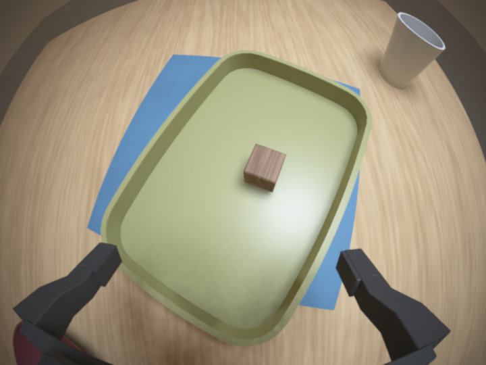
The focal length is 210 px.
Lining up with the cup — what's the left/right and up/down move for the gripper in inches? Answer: Right 8.1 in, up 6.1 in
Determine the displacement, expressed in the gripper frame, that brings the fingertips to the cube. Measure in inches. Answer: Right 0.9 in, up 0.8 in, forward 3.4 in
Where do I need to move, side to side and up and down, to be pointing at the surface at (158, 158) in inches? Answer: Left 3.0 in, up 0.8 in
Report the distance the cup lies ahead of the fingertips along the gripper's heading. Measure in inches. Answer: 5.5 in
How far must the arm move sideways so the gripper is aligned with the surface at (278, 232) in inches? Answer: Right 1.5 in
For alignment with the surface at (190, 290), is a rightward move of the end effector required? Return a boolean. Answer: False
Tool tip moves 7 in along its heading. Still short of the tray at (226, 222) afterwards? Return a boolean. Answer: False
